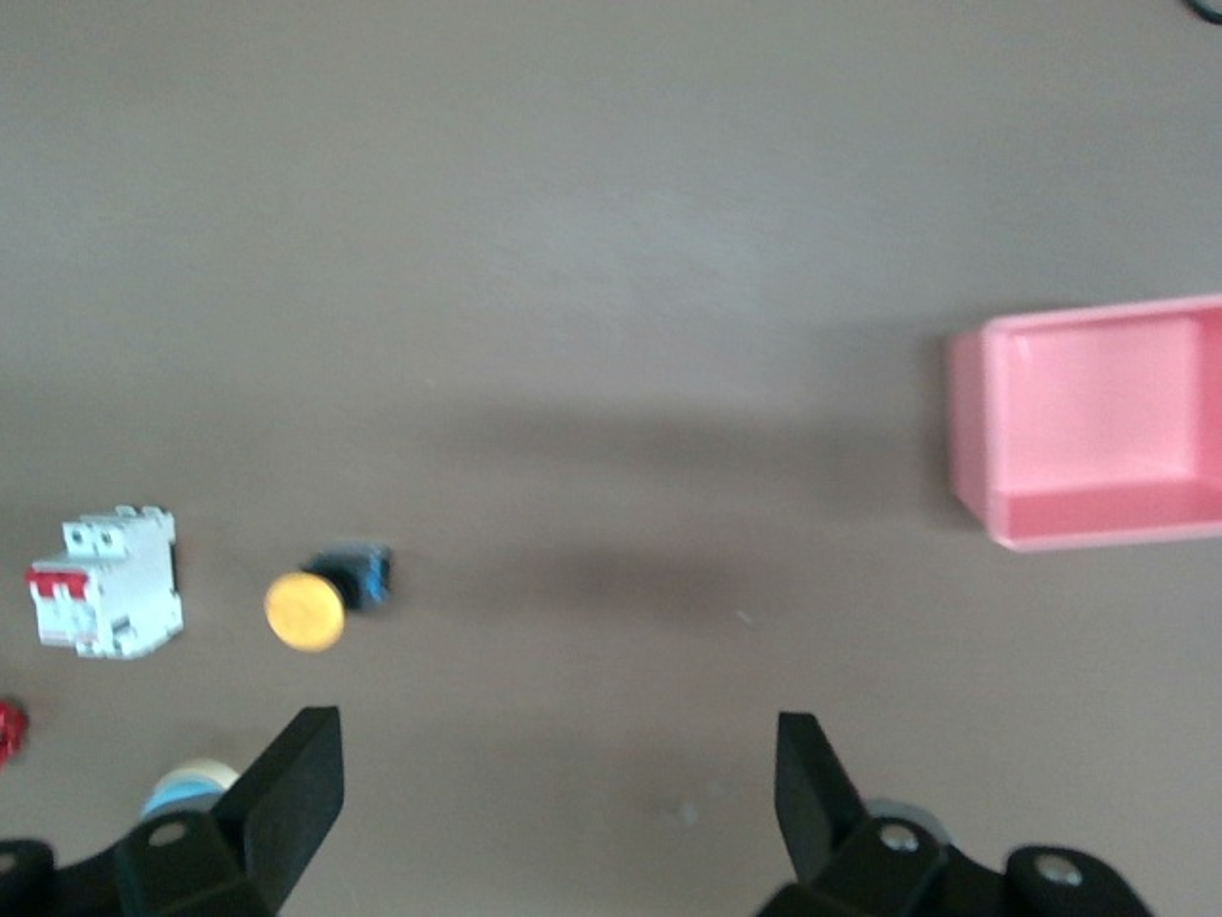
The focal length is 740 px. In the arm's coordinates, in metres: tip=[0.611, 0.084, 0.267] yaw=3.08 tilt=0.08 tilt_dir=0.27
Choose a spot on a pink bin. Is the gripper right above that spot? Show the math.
Pink bin: pixel (1083, 409)
Where the gripper would land: (627, 498)
Error right in the image ~ 0.252 m
Error up in the image ~ 0.050 m
Image right, in the arm's axes = (cos(yaw), sin(yaw)) = (cos(3.08), sin(3.08)) = (-0.998, 0.062)
Image up, in the arm's axes = (-sin(yaw), cos(yaw)) = (-0.062, -0.998)
Move = error right * image right + error up * image up = 0.252 * (-0.998, 0.062) + 0.050 * (-0.062, -0.998) = (-0.255, -0.034) m
Goal = tip + move = (0.611, 0.084) + (-0.255, -0.034) = (0.356, 0.050) m
Length of the move = sqrt((-0.255)**2 + (-0.034)**2) = 0.257 m
Lined up (within 0.02 m)? 0.257 >= 0.02, so no
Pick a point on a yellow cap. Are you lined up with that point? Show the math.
Yellow cap: pixel (302, 606)
Where the gripper would land: (627, 498)
Error right in the image ~ -0.158 m
Error up in the image ~ -0.039 m
Image right, in the arm's axes = (cos(yaw), sin(yaw)) = (cos(3.08), sin(3.08)) = (-0.998, 0.062)
Image up, in the arm's axes = (-sin(yaw), cos(yaw)) = (-0.062, -0.998)
Move = error right * image right + error up * image up = -0.158 * (-0.998, 0.062) + (-0.039) * (-0.062, -0.998) = (0.160, 0.029) m
Goal = tip + move = (0.611, 0.084) + (0.160, 0.029) = (0.771, 0.113) m
Length of the move = sqrt(0.160**2 + 0.029**2) = 0.163 m
Lined up (within 0.02 m)? 0.163 >= 0.02, so no
